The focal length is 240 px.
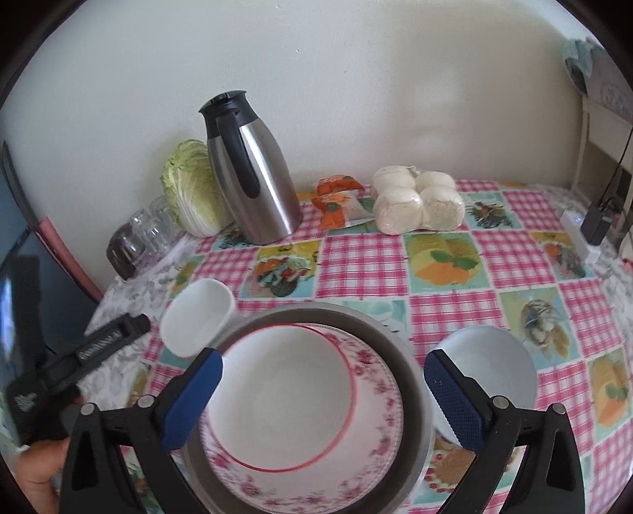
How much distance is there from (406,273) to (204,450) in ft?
1.04

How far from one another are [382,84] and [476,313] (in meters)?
0.45

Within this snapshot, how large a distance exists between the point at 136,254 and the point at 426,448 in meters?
0.70

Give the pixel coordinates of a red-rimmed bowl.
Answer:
(280,395)

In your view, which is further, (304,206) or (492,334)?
(304,206)

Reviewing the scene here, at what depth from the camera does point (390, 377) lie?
181 millimetres

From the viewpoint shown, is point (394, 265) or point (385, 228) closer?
point (394, 265)

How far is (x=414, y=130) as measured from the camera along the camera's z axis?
0.42m

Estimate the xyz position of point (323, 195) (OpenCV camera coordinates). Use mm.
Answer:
(4, -156, 438)

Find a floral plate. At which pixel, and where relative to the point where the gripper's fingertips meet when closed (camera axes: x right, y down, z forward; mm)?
(379, 403), offset (48, 68, 51)

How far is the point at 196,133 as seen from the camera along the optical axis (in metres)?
0.45

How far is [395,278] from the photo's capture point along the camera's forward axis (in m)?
0.32

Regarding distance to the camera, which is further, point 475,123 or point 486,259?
point 475,123

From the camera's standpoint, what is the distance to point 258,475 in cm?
15.8

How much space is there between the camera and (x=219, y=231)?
49.7cm

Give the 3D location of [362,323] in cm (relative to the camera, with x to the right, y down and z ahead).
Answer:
(3.8, 4.1, 21.9)

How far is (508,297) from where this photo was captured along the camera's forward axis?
25.1 centimetres

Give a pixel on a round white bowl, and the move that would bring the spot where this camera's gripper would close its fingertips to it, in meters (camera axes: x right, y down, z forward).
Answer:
(494, 363), offset (0.166, 0.045, 0.051)

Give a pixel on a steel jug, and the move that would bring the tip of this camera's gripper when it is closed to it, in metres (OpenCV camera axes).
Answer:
(253, 178), offset (-0.093, -0.173, 0.172)

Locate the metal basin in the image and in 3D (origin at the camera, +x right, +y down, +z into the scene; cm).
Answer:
[411, 380], at (7.2, 8.1, 17.2)

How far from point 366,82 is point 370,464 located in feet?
1.89

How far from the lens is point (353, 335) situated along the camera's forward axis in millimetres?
218
